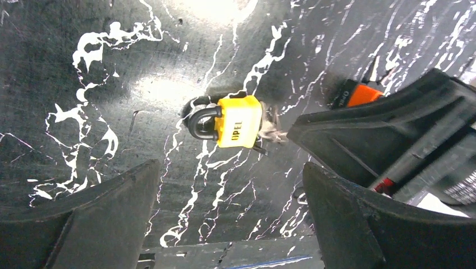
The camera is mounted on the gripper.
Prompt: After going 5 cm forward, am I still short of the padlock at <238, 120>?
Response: Yes

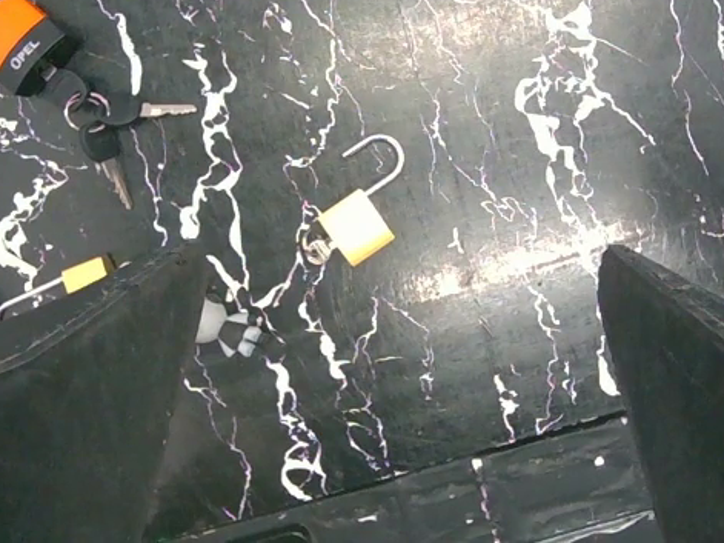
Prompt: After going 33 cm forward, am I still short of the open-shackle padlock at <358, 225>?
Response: No

